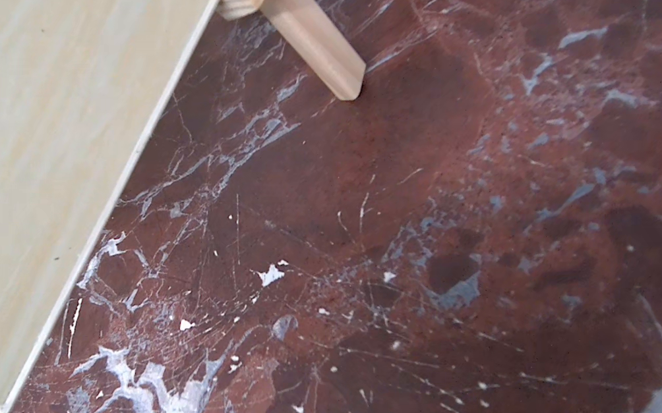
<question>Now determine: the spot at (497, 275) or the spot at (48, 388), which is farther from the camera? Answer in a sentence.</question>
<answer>Of the two, the spot at (497, 275) and the spot at (48, 388), the farther is the spot at (48, 388).</answer>
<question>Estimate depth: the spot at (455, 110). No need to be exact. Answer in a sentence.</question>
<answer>Along the camera's viewing axis, the spot at (455, 110) is 20 centimeters out.</answer>
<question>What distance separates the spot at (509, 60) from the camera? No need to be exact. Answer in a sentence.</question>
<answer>The z-distance from the camera to the spot at (509, 60) is 20 centimeters.</answer>
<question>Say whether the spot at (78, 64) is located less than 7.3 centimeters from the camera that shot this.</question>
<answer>no</answer>
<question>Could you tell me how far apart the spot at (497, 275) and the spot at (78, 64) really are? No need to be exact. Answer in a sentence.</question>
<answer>A straight line from the spot at (497, 275) to the spot at (78, 64) would be 16 centimeters long.</answer>
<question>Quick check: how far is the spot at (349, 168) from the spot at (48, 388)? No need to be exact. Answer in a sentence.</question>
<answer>A string stretched from the spot at (349, 168) to the spot at (48, 388) would measure 20 centimeters.</answer>
